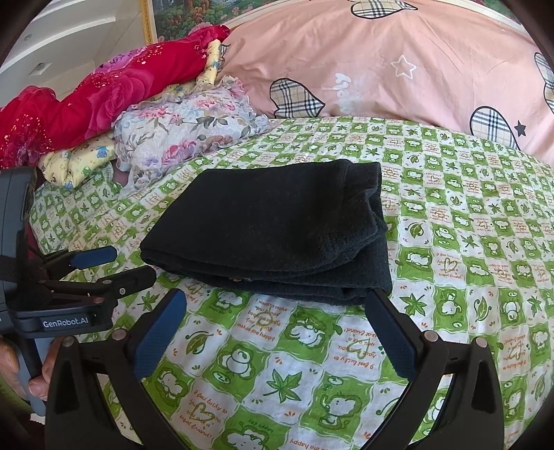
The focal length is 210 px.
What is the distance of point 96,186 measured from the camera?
0.404 m

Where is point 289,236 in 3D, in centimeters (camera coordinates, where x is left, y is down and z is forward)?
(-1.1, 0.7, 15.8)

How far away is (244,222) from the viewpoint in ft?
0.587

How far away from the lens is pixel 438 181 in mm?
272

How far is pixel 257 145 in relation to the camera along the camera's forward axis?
465 mm

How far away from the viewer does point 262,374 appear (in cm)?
12.6

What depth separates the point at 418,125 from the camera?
35.5cm

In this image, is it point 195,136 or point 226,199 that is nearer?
point 226,199

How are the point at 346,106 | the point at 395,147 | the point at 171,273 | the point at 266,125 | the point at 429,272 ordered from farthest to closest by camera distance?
1. the point at 266,125
2. the point at 346,106
3. the point at 395,147
4. the point at 171,273
5. the point at 429,272

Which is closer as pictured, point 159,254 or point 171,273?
point 159,254

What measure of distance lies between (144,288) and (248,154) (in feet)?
1.190

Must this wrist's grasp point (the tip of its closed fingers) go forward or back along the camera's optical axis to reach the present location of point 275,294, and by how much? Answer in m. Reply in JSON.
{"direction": "forward", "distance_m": 0.049}

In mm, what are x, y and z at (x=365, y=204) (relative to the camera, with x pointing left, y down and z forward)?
(-55, -14, 121)

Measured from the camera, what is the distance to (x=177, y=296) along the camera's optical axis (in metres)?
0.096

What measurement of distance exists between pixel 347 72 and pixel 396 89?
0.124 meters

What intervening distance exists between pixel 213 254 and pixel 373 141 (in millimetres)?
372

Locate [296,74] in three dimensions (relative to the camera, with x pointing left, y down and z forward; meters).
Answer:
(-0.058, -0.408, 0.458)

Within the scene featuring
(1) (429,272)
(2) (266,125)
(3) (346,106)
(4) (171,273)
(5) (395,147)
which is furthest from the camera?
(2) (266,125)

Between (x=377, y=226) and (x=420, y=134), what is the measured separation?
38.6cm

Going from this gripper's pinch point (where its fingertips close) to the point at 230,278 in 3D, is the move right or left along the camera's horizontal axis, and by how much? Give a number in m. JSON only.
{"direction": "left", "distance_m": 0.040}

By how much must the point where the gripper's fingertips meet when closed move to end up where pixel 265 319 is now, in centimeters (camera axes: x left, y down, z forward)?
(0.8, 3.8, 3.4)

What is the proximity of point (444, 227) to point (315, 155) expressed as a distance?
259mm

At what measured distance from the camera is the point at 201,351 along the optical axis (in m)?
0.143

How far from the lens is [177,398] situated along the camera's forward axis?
10.9 centimetres

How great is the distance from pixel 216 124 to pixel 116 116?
0.275m

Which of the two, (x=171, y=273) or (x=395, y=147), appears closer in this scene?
(x=171, y=273)

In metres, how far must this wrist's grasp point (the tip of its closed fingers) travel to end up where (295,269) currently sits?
0.018
